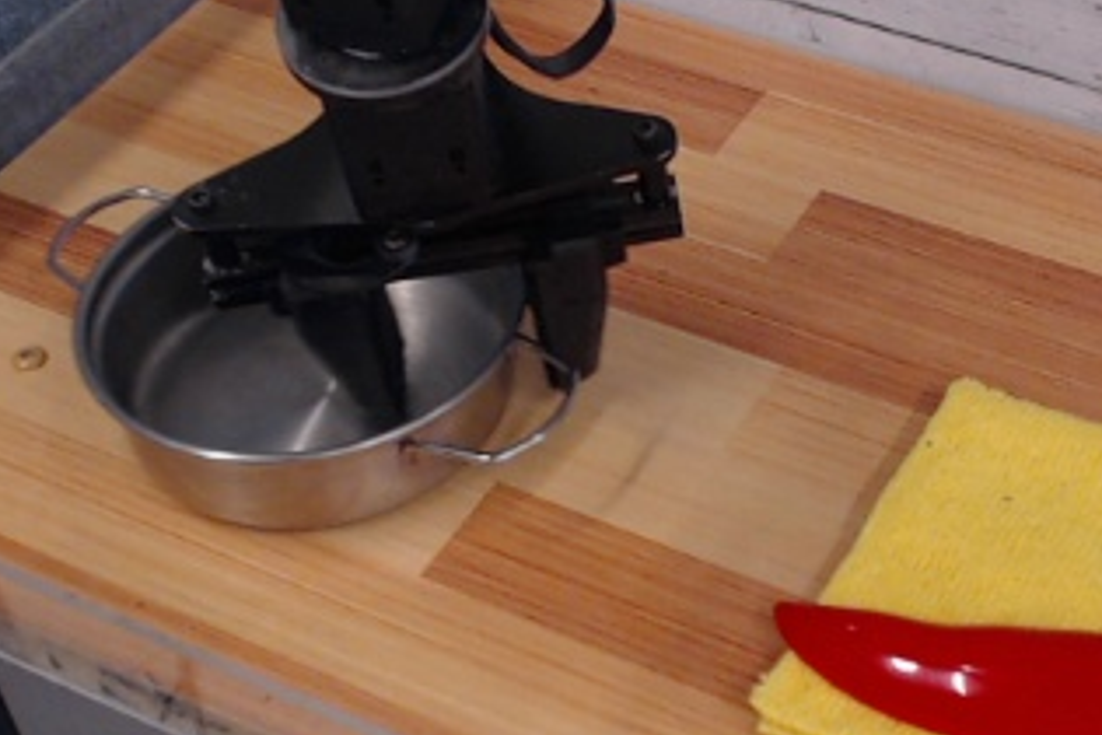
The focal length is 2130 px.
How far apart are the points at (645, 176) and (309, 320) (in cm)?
7.6
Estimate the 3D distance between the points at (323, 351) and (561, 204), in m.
0.061
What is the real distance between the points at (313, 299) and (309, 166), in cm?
2.7
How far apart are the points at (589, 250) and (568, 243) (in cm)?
0.5
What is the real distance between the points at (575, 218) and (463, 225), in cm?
2.5
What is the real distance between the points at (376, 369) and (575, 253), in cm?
5.6
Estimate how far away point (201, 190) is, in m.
0.434
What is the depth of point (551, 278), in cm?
44.6
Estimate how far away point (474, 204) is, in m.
0.428
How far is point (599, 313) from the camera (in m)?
0.459
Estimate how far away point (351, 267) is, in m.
0.443
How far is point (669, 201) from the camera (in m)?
0.449
